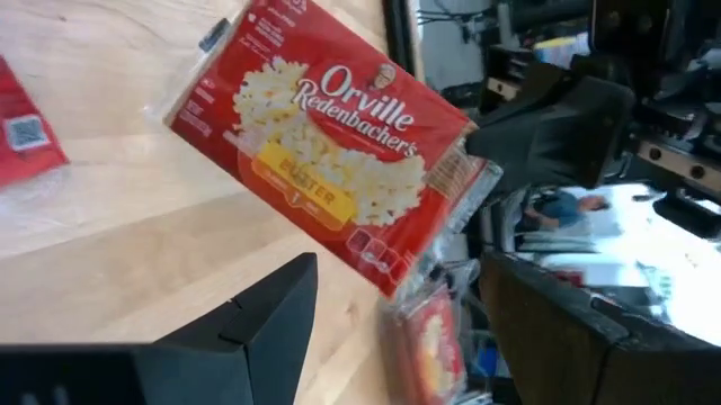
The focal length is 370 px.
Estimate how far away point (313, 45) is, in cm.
17.8
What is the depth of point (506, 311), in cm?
8.7
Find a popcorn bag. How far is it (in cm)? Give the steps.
Location: (296, 107)
Endpoints: (275, 208), (388, 61)
Apparent span = √((388 - 275)² + (208 - 61)²) = 185 px
Real span ≈ 9.3 cm
Distance = focal length · real span / apparent span = 370 · 9.3 / 185 = 18.6 cm
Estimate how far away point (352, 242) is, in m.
0.185
